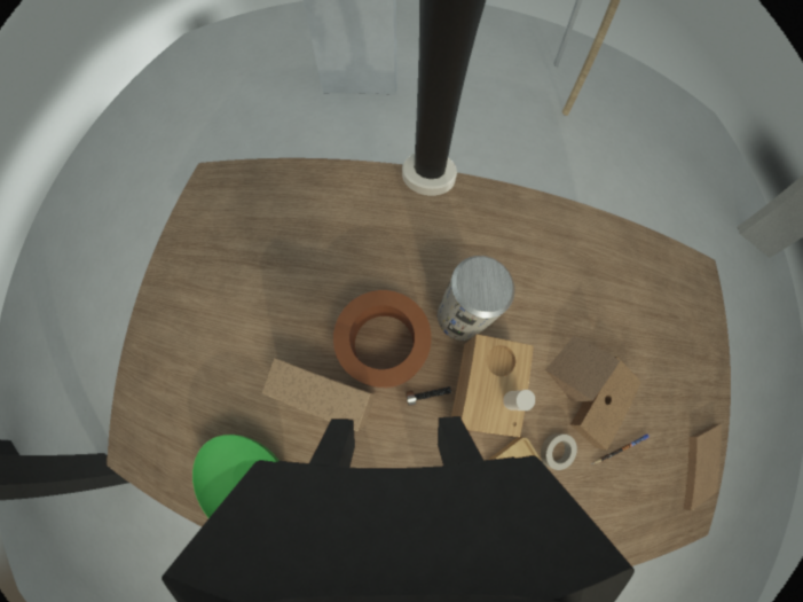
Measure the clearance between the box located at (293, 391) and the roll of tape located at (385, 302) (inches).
0.3
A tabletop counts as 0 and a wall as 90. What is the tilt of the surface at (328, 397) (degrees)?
0
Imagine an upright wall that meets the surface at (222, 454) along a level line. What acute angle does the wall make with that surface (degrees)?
51
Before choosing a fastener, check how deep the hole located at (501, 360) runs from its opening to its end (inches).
0.4
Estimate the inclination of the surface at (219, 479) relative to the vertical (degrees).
56
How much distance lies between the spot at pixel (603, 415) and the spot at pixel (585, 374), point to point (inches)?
2.7
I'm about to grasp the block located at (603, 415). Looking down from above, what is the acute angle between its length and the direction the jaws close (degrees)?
48
